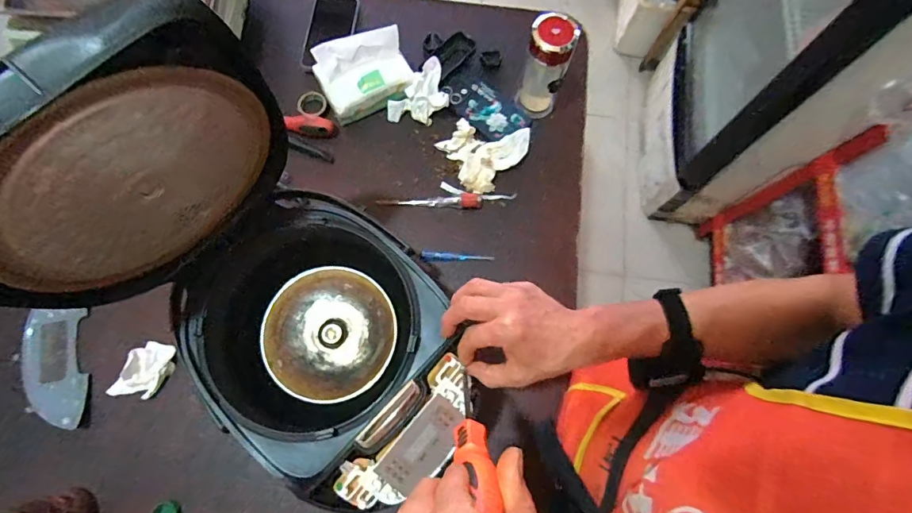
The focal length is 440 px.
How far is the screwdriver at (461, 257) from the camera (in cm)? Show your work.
Edge pixels: (419, 254), (494, 260)
Actual span across the view ≈ 11.3 cm
Apparent span = √((494 - 419)² + (260 - 254)²) = 75 px
Distance from the camera = focal length · actual span / apparent span = 440 · 11.3 / 75 = 66.3 cm
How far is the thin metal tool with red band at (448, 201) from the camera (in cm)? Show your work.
Edge pixels: (378, 200), (511, 200)
Actual span across the view ≈ 21.0 cm
Apparent span = 511 - 378 = 133 px
Distance from the camera = focal length · actual span / apparent span = 440 · 21.0 / 133 = 69.5 cm
